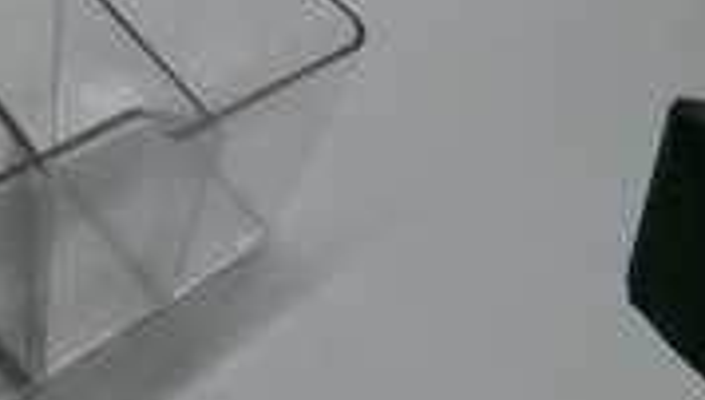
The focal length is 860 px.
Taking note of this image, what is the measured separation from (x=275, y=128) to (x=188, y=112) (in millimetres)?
24

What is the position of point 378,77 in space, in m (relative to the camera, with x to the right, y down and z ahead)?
(0.008, -0.044, 0.314)

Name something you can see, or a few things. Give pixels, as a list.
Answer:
- clear organizer [25,132]

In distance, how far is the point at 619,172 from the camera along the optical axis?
0.321m

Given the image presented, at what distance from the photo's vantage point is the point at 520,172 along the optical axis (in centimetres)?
30.7

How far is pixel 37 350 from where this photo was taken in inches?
7.49

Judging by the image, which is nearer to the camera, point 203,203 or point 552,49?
point 203,203

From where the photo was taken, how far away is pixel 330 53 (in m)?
0.199

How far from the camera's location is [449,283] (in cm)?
27.1

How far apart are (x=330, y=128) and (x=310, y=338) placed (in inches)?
3.14

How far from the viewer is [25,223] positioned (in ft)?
0.461

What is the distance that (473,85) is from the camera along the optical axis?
0.326 metres

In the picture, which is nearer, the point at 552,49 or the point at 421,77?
the point at 421,77

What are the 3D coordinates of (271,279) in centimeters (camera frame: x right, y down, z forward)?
(-2.4, 2.3, 25.2)

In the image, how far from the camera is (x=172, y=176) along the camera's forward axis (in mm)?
168

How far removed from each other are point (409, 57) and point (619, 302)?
11.1cm

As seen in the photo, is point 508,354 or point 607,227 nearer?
point 508,354

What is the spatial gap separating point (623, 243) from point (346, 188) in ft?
0.309
